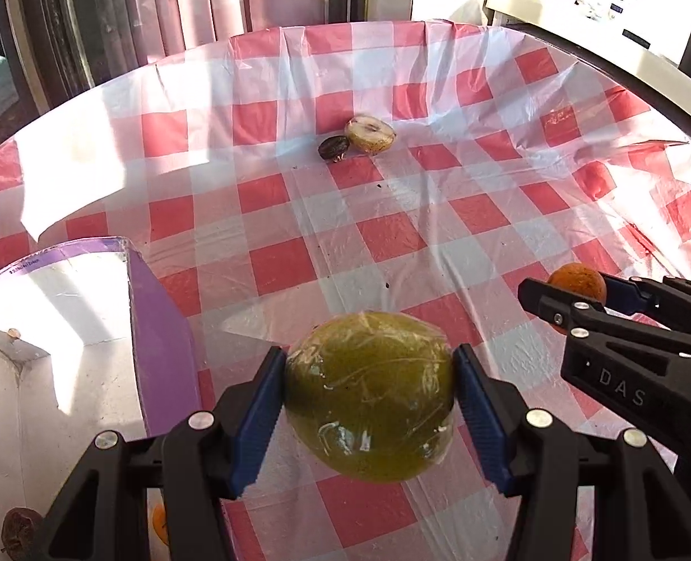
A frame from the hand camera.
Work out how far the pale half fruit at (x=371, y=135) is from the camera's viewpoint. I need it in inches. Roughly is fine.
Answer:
About 16in
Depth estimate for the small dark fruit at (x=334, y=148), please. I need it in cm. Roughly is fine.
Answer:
About 40cm
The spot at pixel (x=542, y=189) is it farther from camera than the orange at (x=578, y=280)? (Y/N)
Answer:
Y
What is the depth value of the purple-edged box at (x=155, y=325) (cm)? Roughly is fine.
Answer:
About 19cm
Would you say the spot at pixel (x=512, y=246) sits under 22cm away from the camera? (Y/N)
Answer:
N
